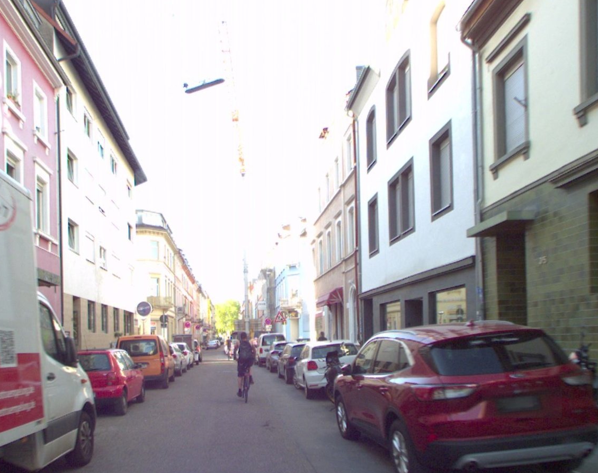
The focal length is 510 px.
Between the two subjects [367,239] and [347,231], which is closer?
[367,239]

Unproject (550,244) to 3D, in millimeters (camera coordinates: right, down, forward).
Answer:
(4300, 244, 9895)

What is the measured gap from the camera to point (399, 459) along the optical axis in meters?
5.29

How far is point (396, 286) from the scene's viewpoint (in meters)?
17.5

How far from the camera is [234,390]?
49.7 ft

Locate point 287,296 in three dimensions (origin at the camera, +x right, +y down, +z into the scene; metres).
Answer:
(-1.32, 5.85, 50.30)

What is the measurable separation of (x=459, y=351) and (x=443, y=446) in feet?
2.89

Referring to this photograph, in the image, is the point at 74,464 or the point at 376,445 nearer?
the point at 74,464

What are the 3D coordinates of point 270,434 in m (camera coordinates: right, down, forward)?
(-0.47, 3.20, 8.05)

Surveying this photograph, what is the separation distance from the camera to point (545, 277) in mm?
9946

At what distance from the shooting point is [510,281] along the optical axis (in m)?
11.6

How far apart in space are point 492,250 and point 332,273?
17.0 meters

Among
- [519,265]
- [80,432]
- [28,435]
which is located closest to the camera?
[28,435]

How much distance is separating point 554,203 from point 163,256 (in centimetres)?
4400

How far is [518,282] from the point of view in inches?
456

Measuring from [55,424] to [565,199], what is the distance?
869cm

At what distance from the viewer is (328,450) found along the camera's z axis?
6.81 meters

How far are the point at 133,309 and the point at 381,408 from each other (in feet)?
94.7

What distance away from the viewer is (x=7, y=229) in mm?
4313

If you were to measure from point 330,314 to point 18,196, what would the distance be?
25612mm

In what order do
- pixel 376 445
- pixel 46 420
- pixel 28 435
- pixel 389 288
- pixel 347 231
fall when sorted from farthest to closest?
pixel 347 231
pixel 389 288
pixel 376 445
pixel 46 420
pixel 28 435

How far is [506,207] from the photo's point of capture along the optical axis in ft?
37.5

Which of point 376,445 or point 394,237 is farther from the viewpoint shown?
point 394,237
